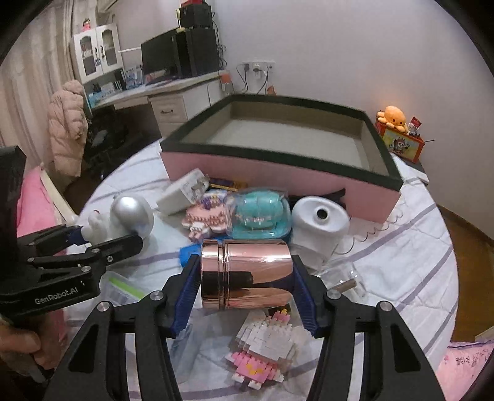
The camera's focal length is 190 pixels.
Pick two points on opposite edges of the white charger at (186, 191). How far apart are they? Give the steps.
True size ≈ 6.7 cm
Endpoints: (157, 210), (208, 177)
Apparent size = √((208 - 157)² + (210 - 177)²) = 61 px
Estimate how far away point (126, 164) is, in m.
0.29
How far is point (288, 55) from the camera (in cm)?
91.1
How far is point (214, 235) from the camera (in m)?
0.17
